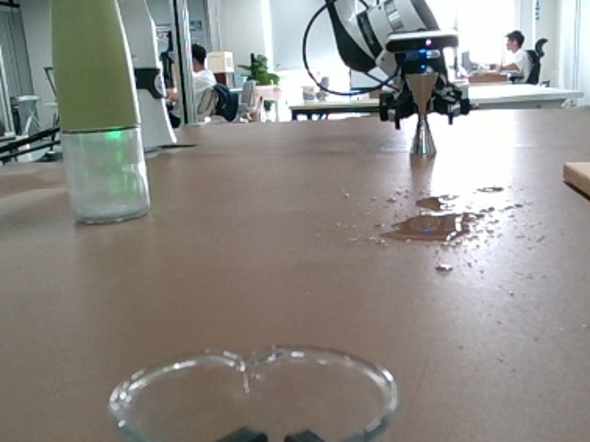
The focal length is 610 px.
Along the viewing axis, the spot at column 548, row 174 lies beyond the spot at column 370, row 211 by 130 mm.
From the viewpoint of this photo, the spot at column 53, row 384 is 256 mm away.
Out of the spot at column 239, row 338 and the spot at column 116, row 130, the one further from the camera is the spot at column 116, row 130.
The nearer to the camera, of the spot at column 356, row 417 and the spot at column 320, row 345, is the spot at column 356, row 417.
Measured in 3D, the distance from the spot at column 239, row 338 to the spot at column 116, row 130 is 323 mm.
